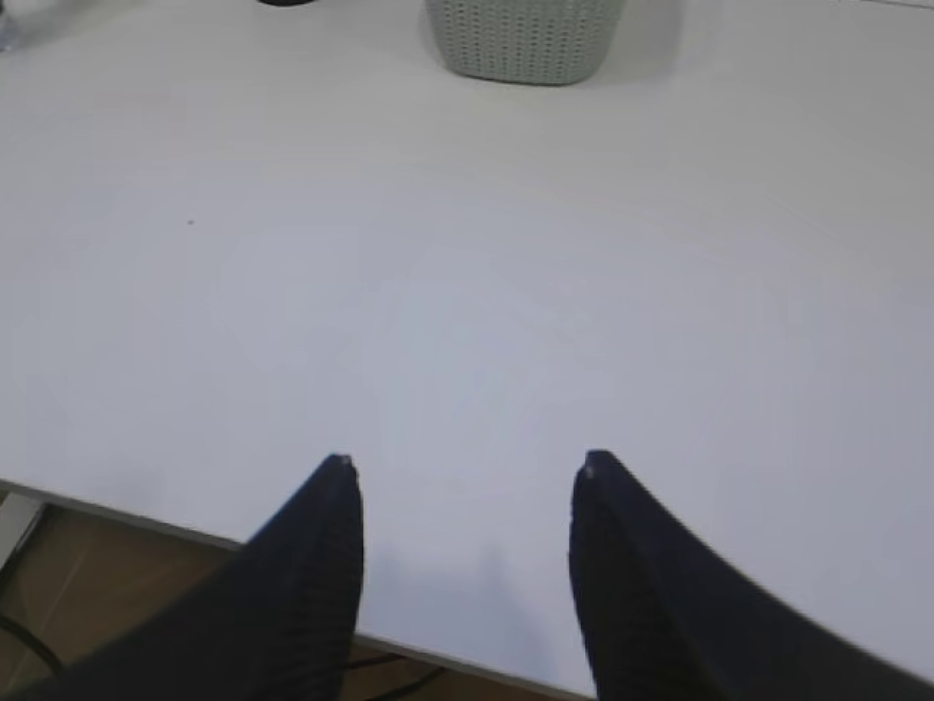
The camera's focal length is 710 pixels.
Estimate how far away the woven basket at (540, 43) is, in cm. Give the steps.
Physical size ≈ 12.8 cm
Opposite edges: (437, 42), (610, 42)
Size in the image = 610 - 437 = 173 px
Distance from the camera = focal length × physical size / size in the image = 710 × 12.8 / 173 = 52.5 cm
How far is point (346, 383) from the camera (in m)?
0.385
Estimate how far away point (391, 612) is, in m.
0.313
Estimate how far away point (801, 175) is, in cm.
47.6
